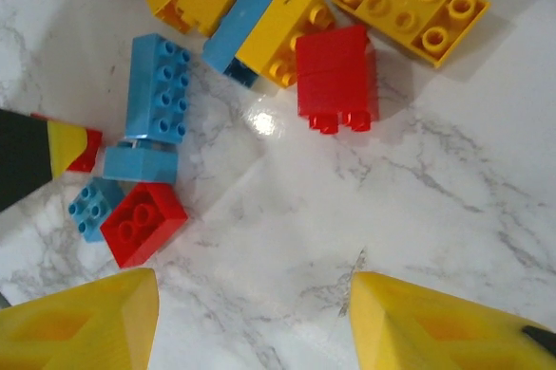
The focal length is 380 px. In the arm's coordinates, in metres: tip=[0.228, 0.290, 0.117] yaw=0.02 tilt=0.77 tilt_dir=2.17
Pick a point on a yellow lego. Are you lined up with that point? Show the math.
Yellow lego: at (426, 13)
Where the gripper would land if it went straight down: (356, 254)
Offset right in the image ≈ 0.042 m
Offset up in the image ≈ 0.105 m
Image right, in the arm's axes = (cos(yaw), sin(yaw)) = (cos(0.02), sin(0.02)) = (1.000, 0.020)
Image up, in the arm's axes = (-sin(yaw), cos(yaw)) = (-0.020, 1.000)
Move = offset right * image right + offset up * image up = 0.042 * (1.000, 0.020) + 0.105 * (-0.020, 1.000) = (0.040, 0.106) m
New position = tip + move = (0.228, 0.290) + (0.040, 0.106) = (0.268, 0.396) m
Length of the move = sqrt(0.040^2 + 0.106^2) = 0.113 m
Lined up (within 0.02 m)? 0.113 >= 0.02, so no
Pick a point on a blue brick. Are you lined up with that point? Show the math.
Blue brick: at (158, 103)
Where the gripper would land if it went straight down: (356, 254)
Offset right in the image ≈ -0.103 m
Offset up in the image ≈ 0.083 m
Image right, in the arm's axes = (cos(yaw), sin(yaw)) = (cos(0.02), sin(0.02)) = (1.000, 0.020)
Image up, in the arm's axes = (-sin(yaw), cos(yaw)) = (-0.020, 1.000)
Move = offset right * image right + offset up * image up = -0.103 * (1.000, 0.020) + 0.083 * (-0.020, 1.000) = (-0.105, 0.081) m
New position = tip + move = (0.228, 0.290) + (-0.105, 0.081) = (0.123, 0.371) m
Length of the move = sqrt((-0.105)^2 + 0.081^2) = 0.133 m
Lined up (within 0.02 m)? 0.133 >= 0.02, so no
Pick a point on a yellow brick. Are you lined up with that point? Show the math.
Yellow brick: at (297, 13)
Where the gripper would land if it went straight down: (356, 254)
Offset right in the image ≈ -0.013 m
Offset up in the image ≈ 0.113 m
Image right, in the arm's axes = (cos(yaw), sin(yaw)) = (cos(0.02), sin(0.02)) = (1.000, 0.020)
Image up, in the arm's axes = (-sin(yaw), cos(yaw)) = (-0.020, 1.000)
Move = offset right * image right + offset up * image up = -0.013 * (1.000, 0.020) + 0.113 * (-0.020, 1.000) = (-0.015, 0.113) m
New position = tip + move = (0.228, 0.290) + (-0.015, 0.113) = (0.213, 0.403) m
Length of the move = sqrt((-0.015)^2 + 0.113^2) = 0.114 m
Lined up (within 0.02 m)? 0.114 >= 0.02, so no
